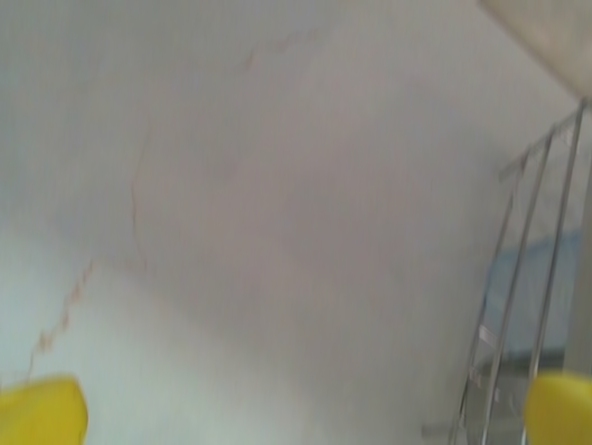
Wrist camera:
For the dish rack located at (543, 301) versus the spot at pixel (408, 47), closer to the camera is the dish rack located at (543, 301).
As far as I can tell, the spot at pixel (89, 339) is 19.7 cm from the camera.
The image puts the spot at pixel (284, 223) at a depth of 26.7 cm.
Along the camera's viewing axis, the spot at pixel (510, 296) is 26.4 cm out.
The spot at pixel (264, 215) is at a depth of 26.2 cm.
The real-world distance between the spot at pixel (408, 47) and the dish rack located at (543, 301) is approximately 25.8 cm.
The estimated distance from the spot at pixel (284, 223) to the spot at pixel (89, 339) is 12.3 cm.
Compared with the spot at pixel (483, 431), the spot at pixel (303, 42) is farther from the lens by 12.4 cm.
